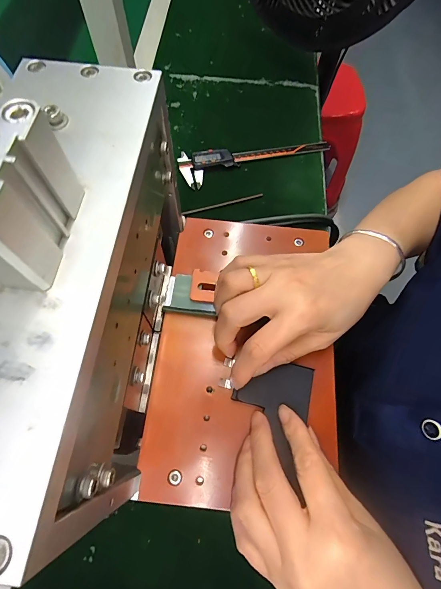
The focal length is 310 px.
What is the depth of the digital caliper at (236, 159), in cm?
47.7
